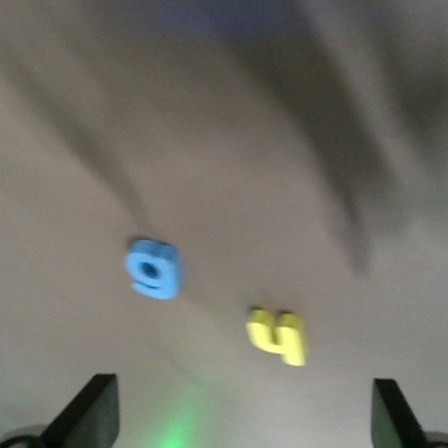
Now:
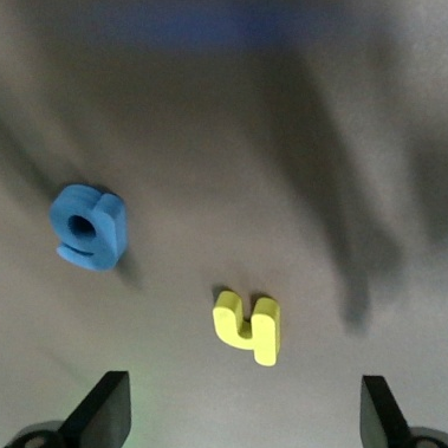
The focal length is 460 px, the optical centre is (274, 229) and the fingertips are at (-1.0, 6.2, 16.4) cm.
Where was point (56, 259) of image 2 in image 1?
[133, 291]
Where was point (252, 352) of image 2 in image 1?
[285, 356]
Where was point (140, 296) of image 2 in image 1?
[196, 317]
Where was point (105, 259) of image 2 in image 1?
[170, 290]
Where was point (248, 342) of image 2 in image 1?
[280, 347]
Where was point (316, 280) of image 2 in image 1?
[327, 296]
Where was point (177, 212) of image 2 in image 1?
[217, 255]
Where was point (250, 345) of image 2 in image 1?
[281, 350]
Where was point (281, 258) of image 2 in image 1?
[298, 283]
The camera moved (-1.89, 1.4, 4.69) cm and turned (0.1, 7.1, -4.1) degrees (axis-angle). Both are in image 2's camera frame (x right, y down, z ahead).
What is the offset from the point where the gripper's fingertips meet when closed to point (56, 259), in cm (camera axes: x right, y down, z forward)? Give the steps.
Same point in image 1: (133, 291)
Lens distortion: small
With the camera's turn undone = (133, 291) rotated by (-0.1, -7.1, 4.1) degrees = (63, 282)
Parallax in y = 282 − 259 = 23 px
Pixels from centre = 282 − 229 = 53 px
Depth = (focal length × move down − pixels from centre × move ahead) / parallax = (460 × 1.4 − 53 × 4.69) / 23 = (644 − 248.57) / 23 = 395.43 / 23 = 17.2 cm
Right of the camera = (x − centre x) × depth / focal length = (56 − 274) × 17.2 / 460 = -8.2 cm
Down from the camera = (y − centre y) × depth / focal length = (259 − 229) × 17.2 / 460 = 1.1 cm
From the fingertips = (right, down, depth) − fingertips = (-8.2, 1.1, 17.2) − (-1.0, 6.2, 16.4) = (-7.2, -5.1, 0.8) cm
Between the fingers? no
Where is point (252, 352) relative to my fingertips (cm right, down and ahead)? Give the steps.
Same point in image 1: (285, 356)
Lens distortion: small
With the camera's turn undone = (285, 356) rotated by (-0.1, -7.1, 4.1) degrees = (219, 356)
Parallax in x = 219 − 252 = -33 px
Pixels from centre = 219 − 274 = -55 px
Depth = (focal length × move right − pixels from centre × move ahead) / parallax = (460 × (-1.89) − (-55) × 4.69) / (-33) = (-869.4 − (-257.95)) / (-33) = -611.45 / (-33) = 18.5 cm
Right of the camera = (x − centre x) × depth / focal length = (252 − 274) × 18.5 / 460 = -0.9 cm
Down from the camera = (y − centre y) × depth / focal length = (352 − 229) × 18.5 / 460 = 4.9 cm
From the fingertips = (right, down, depth) − fingertips = (-0.9, 4.9, 18.5) − (-1.0, 6.2, 16.4) = (0.1, -1.3, 2.1) cm
Between the fingers? no
